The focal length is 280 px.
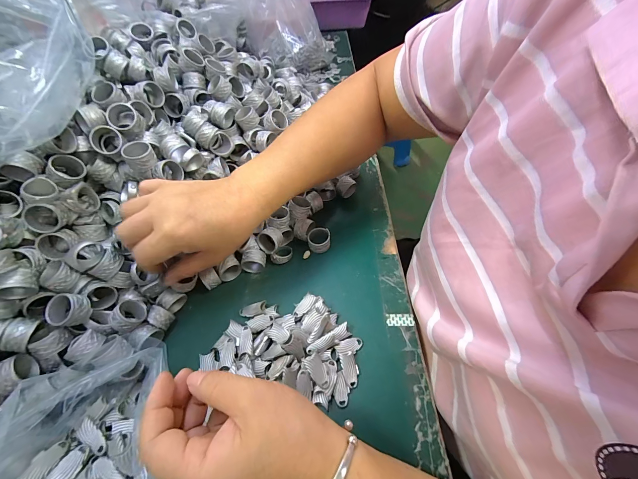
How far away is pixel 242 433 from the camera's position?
0.505 ft

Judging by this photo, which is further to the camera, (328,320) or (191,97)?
(191,97)

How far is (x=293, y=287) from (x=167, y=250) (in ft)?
0.457

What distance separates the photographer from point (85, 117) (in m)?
0.276

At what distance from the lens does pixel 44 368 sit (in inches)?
9.87

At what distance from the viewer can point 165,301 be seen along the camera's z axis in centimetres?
29.7

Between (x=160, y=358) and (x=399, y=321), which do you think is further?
(x=399, y=321)

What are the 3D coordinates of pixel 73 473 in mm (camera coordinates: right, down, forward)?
(-172, 165, 198)

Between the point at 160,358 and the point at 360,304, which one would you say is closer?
the point at 160,358

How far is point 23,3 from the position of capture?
0.255m

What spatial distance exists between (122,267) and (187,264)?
77mm

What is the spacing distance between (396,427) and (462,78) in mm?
285

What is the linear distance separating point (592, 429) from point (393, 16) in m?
1.179

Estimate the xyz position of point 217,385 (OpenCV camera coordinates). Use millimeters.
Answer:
(-63, 91, 175)

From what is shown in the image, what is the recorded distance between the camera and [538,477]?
149 millimetres

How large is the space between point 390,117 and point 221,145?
0.207m

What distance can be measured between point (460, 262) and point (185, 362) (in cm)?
26.8

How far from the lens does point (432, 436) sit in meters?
0.232

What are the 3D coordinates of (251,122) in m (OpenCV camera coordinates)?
(-0.084, -0.146, 0.350)

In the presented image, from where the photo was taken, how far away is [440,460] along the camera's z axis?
0.223m

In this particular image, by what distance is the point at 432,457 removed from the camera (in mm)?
224

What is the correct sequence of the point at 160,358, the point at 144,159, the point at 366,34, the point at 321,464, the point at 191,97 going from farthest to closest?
the point at 366,34, the point at 191,97, the point at 144,159, the point at 160,358, the point at 321,464

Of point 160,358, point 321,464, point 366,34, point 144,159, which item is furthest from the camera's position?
point 366,34
